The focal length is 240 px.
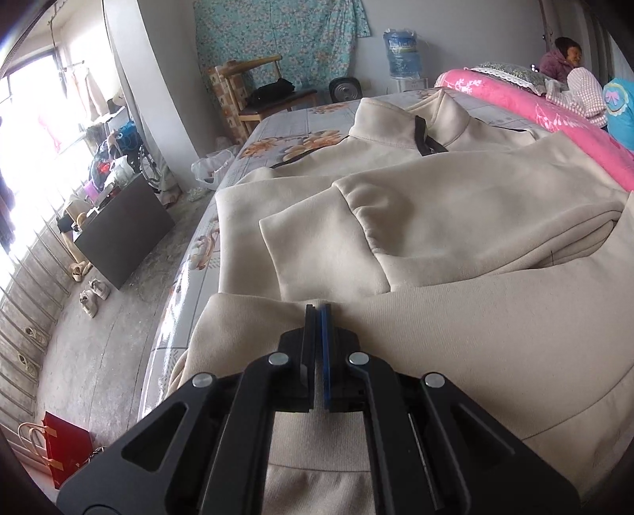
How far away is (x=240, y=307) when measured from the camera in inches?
4.94

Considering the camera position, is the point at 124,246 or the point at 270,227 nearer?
the point at 270,227

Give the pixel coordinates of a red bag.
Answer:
(67, 448)

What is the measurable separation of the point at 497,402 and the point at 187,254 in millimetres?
284

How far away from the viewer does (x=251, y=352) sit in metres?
0.112

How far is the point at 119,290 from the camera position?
1037 mm

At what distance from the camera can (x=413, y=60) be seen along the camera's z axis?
50.61 inches

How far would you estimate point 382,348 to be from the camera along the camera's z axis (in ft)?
0.357

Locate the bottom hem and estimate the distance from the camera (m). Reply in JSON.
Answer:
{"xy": [476, 317], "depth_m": 0.106}

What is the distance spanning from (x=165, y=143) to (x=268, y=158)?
1536 mm

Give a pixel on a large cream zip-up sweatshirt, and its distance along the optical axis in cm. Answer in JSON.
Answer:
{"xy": [456, 206], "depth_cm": 17.4}

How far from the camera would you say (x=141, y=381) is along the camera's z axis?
2.102 ft

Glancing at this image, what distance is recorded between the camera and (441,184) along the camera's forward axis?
0.630 ft

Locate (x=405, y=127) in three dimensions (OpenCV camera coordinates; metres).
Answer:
(0.110, -0.158, 0.264)

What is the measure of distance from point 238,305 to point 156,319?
98.5 centimetres

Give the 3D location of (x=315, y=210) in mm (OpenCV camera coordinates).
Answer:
(-2, -33, 183)

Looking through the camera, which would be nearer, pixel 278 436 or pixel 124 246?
pixel 278 436

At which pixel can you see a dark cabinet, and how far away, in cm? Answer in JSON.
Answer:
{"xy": [123, 230], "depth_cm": 101.1}

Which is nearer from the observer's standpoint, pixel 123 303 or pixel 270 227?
pixel 270 227

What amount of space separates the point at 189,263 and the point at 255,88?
1966 mm

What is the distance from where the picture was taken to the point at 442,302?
0.379ft
